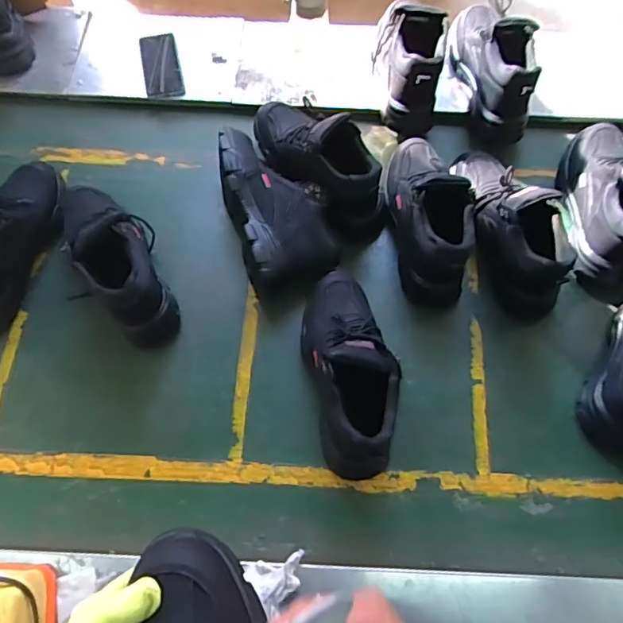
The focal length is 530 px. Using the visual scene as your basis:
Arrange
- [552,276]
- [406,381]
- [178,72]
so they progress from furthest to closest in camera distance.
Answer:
1. [178,72]
2. [406,381]
3. [552,276]

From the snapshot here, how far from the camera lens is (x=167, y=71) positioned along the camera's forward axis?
1053mm

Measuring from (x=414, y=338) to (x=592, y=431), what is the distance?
0.304 metres

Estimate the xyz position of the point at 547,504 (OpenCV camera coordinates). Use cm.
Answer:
(34.3, 28.1, 76.5)

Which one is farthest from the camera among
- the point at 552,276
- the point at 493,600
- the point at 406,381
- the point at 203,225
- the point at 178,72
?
the point at 178,72

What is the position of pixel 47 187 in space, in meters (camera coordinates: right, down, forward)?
(-0.462, -0.217, 0.922)

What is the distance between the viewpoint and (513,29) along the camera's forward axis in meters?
0.920

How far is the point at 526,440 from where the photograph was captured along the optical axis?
2.606 ft

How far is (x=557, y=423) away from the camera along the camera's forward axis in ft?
2.587

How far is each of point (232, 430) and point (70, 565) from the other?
26.9 cm

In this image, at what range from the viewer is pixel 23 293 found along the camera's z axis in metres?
0.863

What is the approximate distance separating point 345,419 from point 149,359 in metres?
0.349

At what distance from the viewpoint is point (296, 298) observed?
857 mm

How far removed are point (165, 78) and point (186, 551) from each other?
3.052 ft

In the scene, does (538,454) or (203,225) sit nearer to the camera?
(538,454)

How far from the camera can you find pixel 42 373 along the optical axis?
0.816 metres

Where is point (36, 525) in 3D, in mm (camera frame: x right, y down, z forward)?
(-390, 303, 746)

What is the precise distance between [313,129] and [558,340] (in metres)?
0.552

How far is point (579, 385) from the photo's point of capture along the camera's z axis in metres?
0.834

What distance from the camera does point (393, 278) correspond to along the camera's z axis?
925 millimetres

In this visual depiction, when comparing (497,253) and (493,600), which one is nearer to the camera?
(493,600)

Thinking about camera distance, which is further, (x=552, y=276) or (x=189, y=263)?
(x=189, y=263)

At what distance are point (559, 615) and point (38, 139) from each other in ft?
3.940
